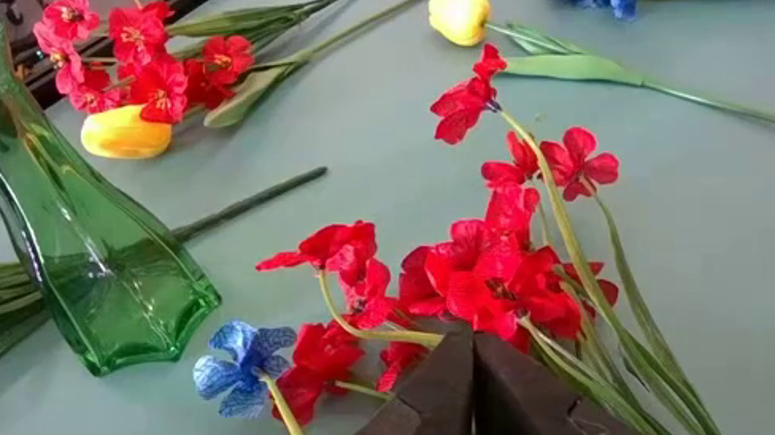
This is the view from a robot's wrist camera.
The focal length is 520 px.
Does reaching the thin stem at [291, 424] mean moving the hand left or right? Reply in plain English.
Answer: To line up with the thin stem at [291, 424], the gripper must shift left.
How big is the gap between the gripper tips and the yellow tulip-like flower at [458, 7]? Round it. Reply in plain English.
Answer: The yellow tulip-like flower at [458, 7] sits 32 cm from the gripper's fingertips.
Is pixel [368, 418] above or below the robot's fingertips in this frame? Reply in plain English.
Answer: Pixel [368, 418] appears below the robot's fingertips in the frame.
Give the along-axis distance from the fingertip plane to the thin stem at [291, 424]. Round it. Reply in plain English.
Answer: Measured along the approach axis, the fingertips are short of the thin stem at [291, 424] by 5 cm.
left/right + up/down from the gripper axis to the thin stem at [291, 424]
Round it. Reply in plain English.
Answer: The alignment correction needed for the thin stem at [291, 424] in the gripper's own frame is 5 cm to the left and 5 cm down.
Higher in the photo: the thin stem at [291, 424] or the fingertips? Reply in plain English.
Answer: The fingertips are higher in the photo.
